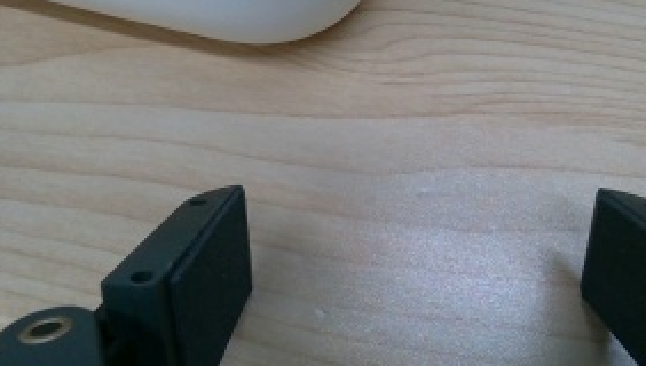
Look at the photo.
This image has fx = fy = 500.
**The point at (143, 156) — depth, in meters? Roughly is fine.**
Its depth is about 0.12 meters.

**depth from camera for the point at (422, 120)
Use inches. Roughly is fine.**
Roughly 5 inches.

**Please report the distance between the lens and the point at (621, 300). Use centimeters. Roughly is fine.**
Roughly 7 centimeters.

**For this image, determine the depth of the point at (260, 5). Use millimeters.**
Roughly 118 millimeters.

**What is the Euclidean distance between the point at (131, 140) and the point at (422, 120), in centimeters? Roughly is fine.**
Just about 7 centimeters.

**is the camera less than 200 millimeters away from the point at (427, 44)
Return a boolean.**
true

